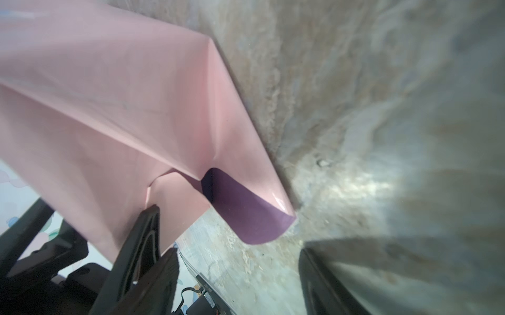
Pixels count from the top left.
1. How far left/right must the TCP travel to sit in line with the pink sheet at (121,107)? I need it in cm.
Should be 5.0 centimeters left.
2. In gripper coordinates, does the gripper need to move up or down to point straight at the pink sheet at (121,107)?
It's up.
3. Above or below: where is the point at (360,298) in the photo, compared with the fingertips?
In the photo, the point at (360,298) is below the fingertips.
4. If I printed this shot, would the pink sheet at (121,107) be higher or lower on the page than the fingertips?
The pink sheet at (121,107) is higher in the shot.
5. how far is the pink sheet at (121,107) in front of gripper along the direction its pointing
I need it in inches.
Around 0.5 inches forward.
